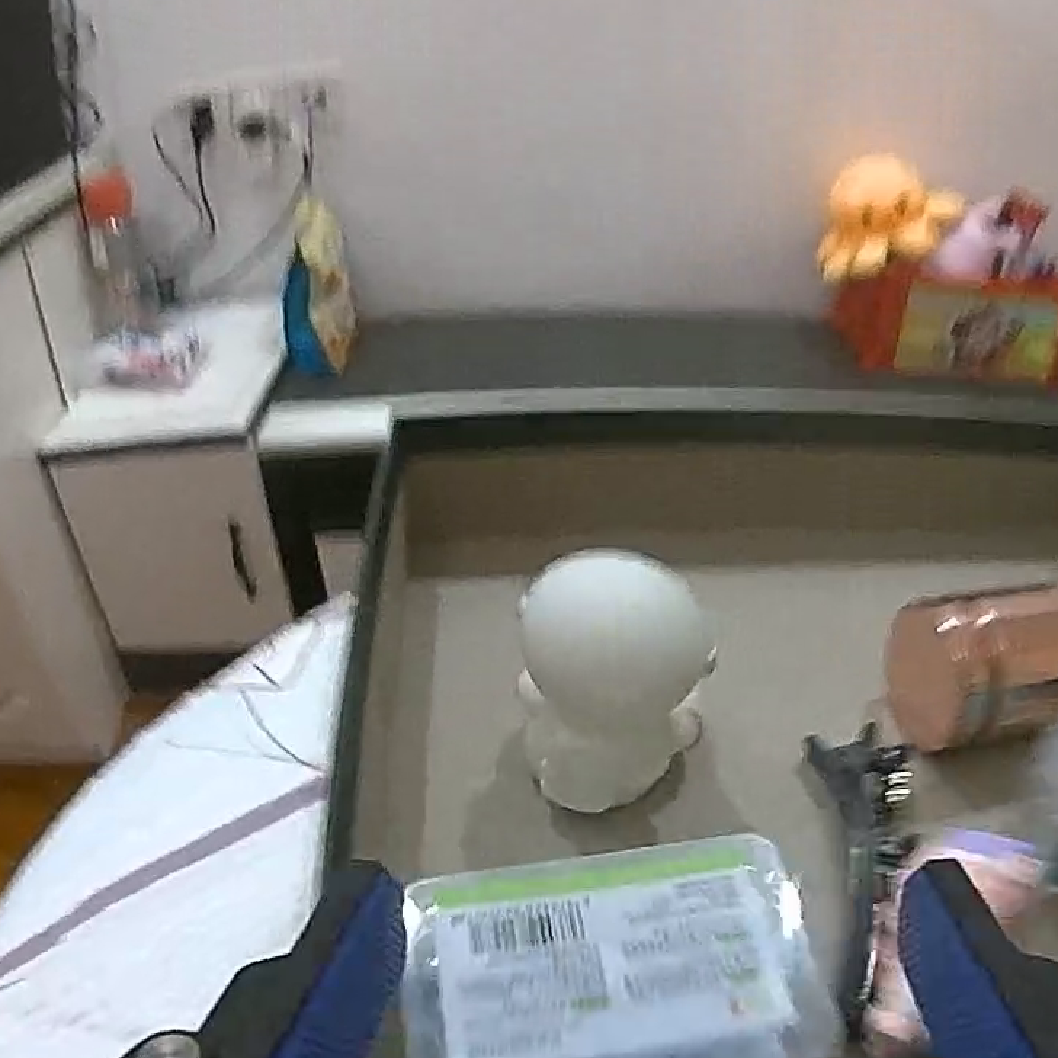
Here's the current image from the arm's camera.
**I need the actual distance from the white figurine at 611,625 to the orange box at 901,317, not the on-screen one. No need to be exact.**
1.03 metres

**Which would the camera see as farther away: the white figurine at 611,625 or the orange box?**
the orange box

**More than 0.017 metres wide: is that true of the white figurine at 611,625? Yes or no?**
yes

